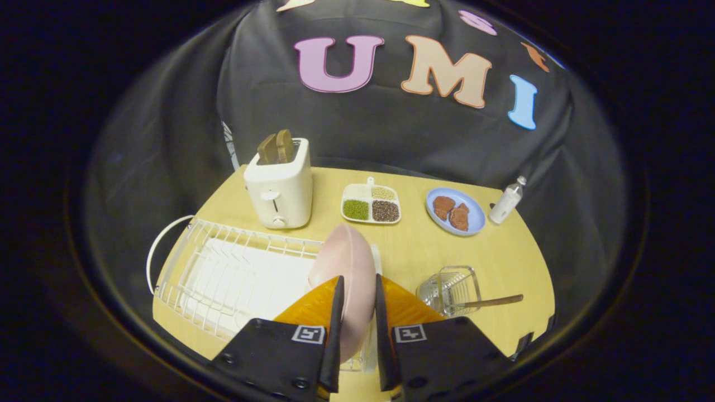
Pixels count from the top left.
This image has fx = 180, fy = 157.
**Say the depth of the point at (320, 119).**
Estimated at 24 inches.

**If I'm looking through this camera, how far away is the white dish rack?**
I'd estimate 12 inches.

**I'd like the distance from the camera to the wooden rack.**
There isn't a wooden rack in this view.

